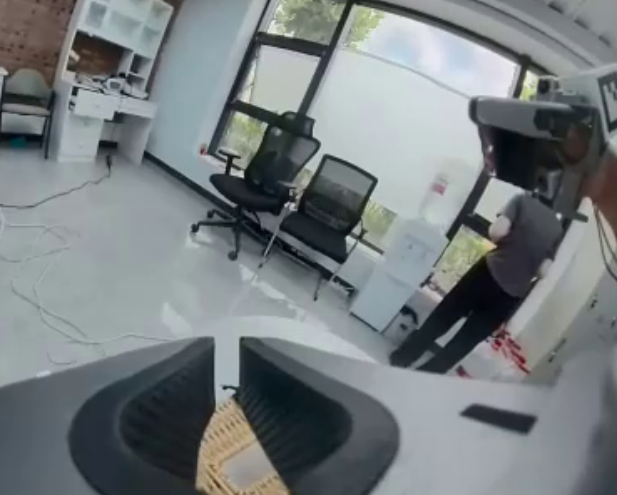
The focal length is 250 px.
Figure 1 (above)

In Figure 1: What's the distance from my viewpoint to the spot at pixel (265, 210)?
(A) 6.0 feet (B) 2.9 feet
(A) 6.0 feet

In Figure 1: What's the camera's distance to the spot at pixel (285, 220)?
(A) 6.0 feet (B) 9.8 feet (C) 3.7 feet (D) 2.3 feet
(A) 6.0 feet

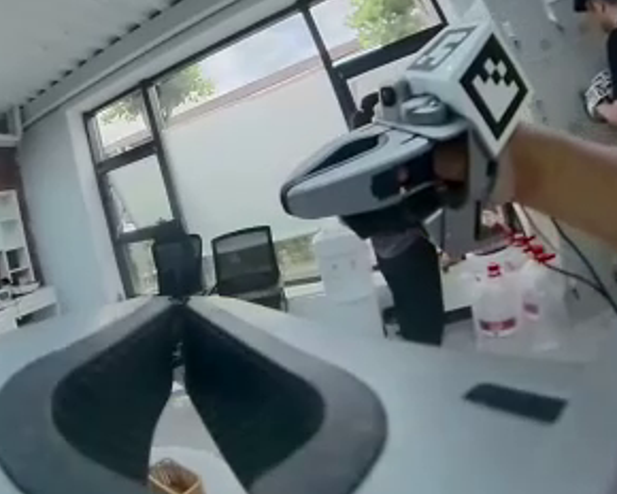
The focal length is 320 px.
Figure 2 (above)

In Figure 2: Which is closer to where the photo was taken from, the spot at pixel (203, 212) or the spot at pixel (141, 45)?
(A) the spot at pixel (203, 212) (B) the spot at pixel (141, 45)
(B) the spot at pixel (141, 45)

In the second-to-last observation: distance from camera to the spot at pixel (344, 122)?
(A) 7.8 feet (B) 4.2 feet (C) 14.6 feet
(A) 7.8 feet

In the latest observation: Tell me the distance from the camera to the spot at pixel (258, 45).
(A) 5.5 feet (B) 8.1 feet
(B) 8.1 feet

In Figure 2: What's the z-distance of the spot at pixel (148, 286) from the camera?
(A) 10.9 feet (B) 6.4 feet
(A) 10.9 feet

